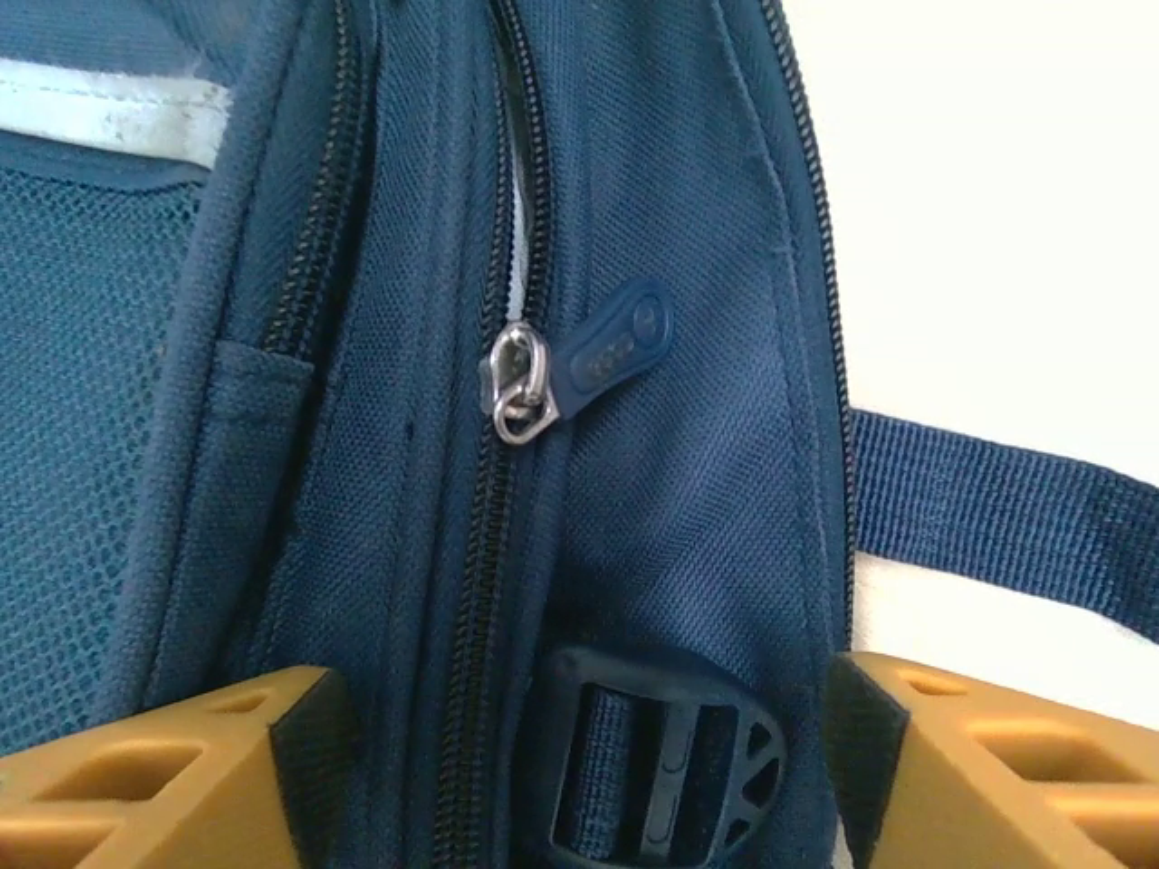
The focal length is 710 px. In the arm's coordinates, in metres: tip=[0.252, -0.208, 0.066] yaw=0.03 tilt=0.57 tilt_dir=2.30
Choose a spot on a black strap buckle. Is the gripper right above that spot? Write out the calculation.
Black strap buckle: at (661, 761)
Spot straight below the gripper: (618, 668)
Gap right in the image ≈ 0.007 m
Gap up in the image ≈ -0.014 m
Image right, in the arm's axes = (cos(yaw), sin(yaw)) = (cos(0.03), sin(0.03)) = (1.000, 0.030)
Image up, in the arm's axes = (-sin(yaw), cos(yaw)) = (-0.030, 1.000)
Move = gap right * image right + gap up * image up = 0.007 * (1.000, 0.030) + (-0.014) * (-0.030, 1.000) = (0.007, -0.014) m
Target = tip + move = (0.252, -0.208) + (0.007, -0.014) = (0.259, -0.222) m
Length of the move = sqrt(0.007^2 + (-0.014)^2) = 0.016 m
Lined up (within 0.02 m)? 0.016 < 0.02, so yes
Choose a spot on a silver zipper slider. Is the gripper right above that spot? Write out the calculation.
Silver zipper slider: at (517, 384)
Spot straight below the gripper: (618, 668)
Gap right in the image ≈ -0.010 m
Gap up in the image ≈ 0.041 m
Image right, in the arm's axes = (cos(yaw), sin(yaw)) = (cos(0.03), sin(0.03)) = (1.000, 0.030)
Image up, in the arm's axes = (-sin(yaw), cos(yaw)) = (-0.030, 1.000)
Move = gap right * image right + gap up * image up = -0.010 * (1.000, 0.030) + 0.041 * (-0.030, 1.000) = (-0.011, 0.041) m
Target = tip + move = (0.252, -0.208) + (-0.011, 0.041) = (0.241, -0.167) m
Length of the move = sqrt((-0.011)^2 + 0.041^2) = 0.042 m
Lined up (within 0.02 m)? 0.042 >= 0.02, so no
